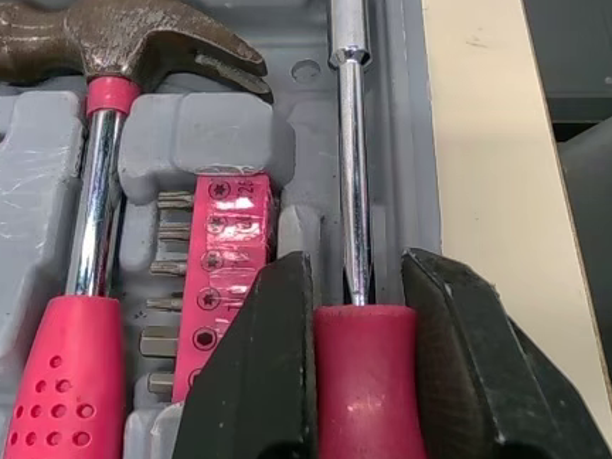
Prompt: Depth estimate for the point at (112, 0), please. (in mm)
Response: 134 mm.

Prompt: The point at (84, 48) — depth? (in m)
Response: 0.130 m.

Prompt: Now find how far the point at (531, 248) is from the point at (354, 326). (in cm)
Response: 6.6 cm.

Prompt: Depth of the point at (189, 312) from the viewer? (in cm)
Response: 10.8 cm.

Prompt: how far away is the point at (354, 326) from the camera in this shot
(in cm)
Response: 8.3 cm.

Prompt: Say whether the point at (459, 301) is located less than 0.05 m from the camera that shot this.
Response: No.

